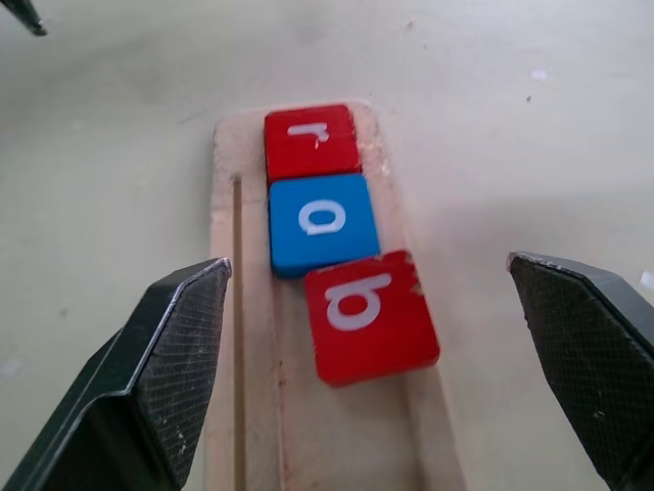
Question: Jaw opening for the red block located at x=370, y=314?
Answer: 30 millimeters.

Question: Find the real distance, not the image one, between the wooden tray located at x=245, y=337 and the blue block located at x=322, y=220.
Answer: 41 millimeters.

